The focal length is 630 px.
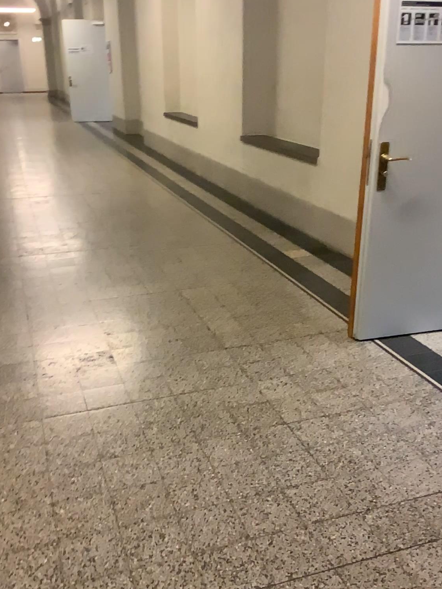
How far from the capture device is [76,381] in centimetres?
305

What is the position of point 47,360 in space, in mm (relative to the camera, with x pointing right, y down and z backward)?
(-904, 347, -3256)

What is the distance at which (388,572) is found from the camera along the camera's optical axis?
1.90 m

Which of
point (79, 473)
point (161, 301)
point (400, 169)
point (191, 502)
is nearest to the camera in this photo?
point (191, 502)

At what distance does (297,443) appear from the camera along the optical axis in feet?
8.37

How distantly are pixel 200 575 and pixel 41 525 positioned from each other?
1.92 feet

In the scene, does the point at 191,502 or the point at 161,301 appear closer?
the point at 191,502

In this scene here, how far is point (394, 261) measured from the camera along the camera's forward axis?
3391mm

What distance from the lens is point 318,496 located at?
224 centimetres

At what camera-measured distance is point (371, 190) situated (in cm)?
321

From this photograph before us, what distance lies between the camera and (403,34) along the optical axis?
9.71 ft

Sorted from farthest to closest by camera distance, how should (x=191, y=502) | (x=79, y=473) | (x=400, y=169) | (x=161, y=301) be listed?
(x=161, y=301)
(x=400, y=169)
(x=79, y=473)
(x=191, y=502)

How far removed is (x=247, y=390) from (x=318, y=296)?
1.33 m

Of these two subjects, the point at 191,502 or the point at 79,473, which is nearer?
the point at 191,502

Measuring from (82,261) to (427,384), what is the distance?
2.78 meters

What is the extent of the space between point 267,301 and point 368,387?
117 cm

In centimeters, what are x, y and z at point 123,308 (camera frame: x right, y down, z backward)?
(-61, 9, -393)

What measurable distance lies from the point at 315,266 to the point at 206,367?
1.71 m

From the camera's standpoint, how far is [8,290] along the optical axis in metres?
4.20

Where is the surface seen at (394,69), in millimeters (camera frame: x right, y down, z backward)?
(828, -1071, -3007)

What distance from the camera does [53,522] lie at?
83.1 inches

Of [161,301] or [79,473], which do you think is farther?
[161,301]

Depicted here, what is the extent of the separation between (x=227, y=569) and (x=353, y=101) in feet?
11.6
